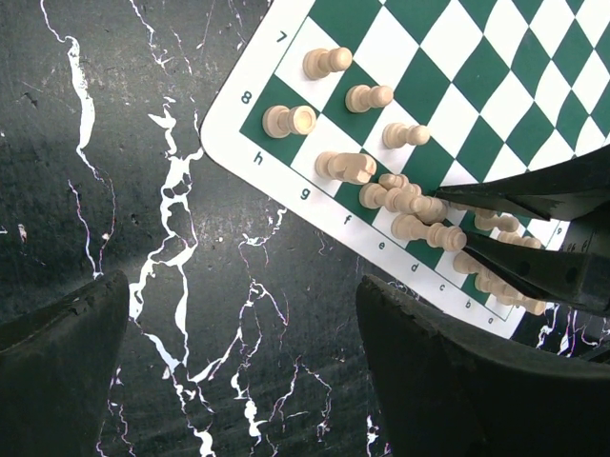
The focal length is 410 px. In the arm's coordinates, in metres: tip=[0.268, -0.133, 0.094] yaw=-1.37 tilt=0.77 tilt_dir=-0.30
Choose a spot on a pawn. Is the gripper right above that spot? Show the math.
Pawn: pixel (324, 61)
Spot straight below the gripper: (179, 236)
Gap right in the picture ≈ 0.076 m
Gap up in the picture ≈ 0.091 m
Picture right, in the arm's axes = (cos(yaw), sin(yaw)) = (cos(-1.37), sin(-1.37)) = (0.199, -0.980)
Picture up, in the arm's axes = (-sin(yaw), cos(yaw)) = (0.980, 0.199)
Move = gap right * picture right + gap up * picture up = 0.076 * (0.199, -0.980) + 0.091 * (0.980, 0.199) = (0.104, -0.056) m
Goal = tip + move = (0.268, -0.133) + (0.104, -0.056) = (0.372, -0.189) m
Length of the move = sqrt(0.104^2 + (-0.056)^2) = 0.118 m
Lined up (within 0.02 m)? 0.118 >= 0.02, so no
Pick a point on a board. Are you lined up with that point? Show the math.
Board: pixel (520, 75)
Spot straight below the gripper: (179, 236)
Gap right in the picture ≈ 0.255 m
Gap up in the picture ≈ 0.098 m
Picture right, in the arm's axes = (cos(yaw), sin(yaw)) = (cos(-1.37), sin(-1.37)) = (0.199, -0.980)
Picture up, in the arm's axes = (-sin(yaw), cos(yaw)) = (0.980, 0.199)
Move = gap right * picture right + gap up * picture up = 0.255 * (0.199, -0.980) + 0.098 * (0.980, 0.199) = (0.147, -0.230) m
Goal = tip + move = (0.268, -0.133) + (0.147, -0.230) = (0.415, -0.363) m
Length of the move = sqrt(0.147^2 + (-0.230)^2) = 0.273 m
Lined up (within 0.02 m)? 0.273 >= 0.02, so no
